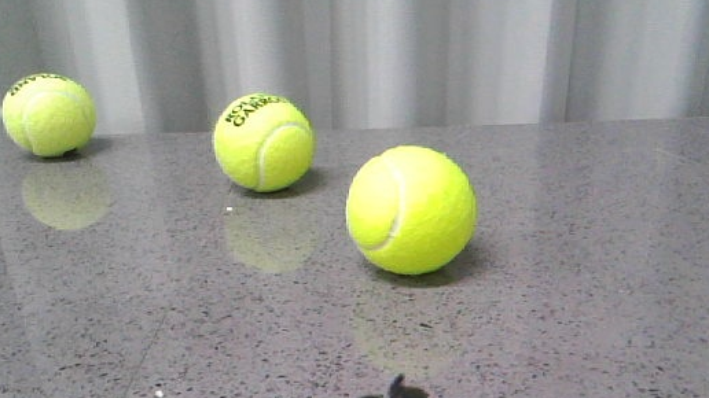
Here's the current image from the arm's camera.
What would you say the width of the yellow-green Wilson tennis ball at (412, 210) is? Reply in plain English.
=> A grasp on the yellow-green Wilson tennis ball at (412, 210) requires a jaw opening of about 61 millimeters.
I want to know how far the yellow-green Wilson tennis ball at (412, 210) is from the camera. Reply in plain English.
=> The yellow-green Wilson tennis ball at (412, 210) has a depth from the camera of 299 millimeters.
